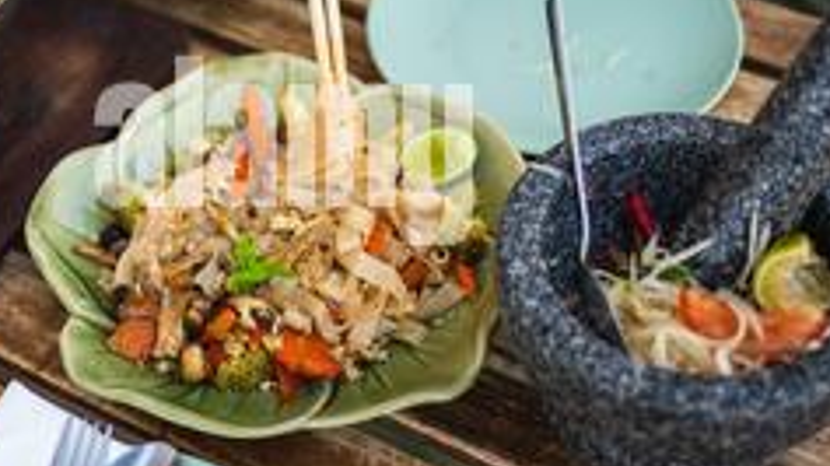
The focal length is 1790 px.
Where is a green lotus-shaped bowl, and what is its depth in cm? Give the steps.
Position in the image: (148, 162)
Edges: (26, 225), (495, 303)
Apparent span = sqrt((495 - 26)^2 + (303 - 225)^2) = 475 px
Actual span: about 23.1 cm
Distance = focal length * actual span / apparent span = 1790 * 23.1 / 475 = 87.1 cm
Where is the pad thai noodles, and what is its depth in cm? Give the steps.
Position in the image: (292, 250)
Edges: (117, 296), (471, 197)
Apparent span = sqrt((471 - 117)^2 + (296 - 197)^2) = 368 px
Actual span: about 17.8 cm
Distance = focal length * actual span / apparent span = 1790 * 17.8 / 368 = 86.6 cm
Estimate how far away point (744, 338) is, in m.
0.77
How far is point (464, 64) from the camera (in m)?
1.01
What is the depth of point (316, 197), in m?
0.88
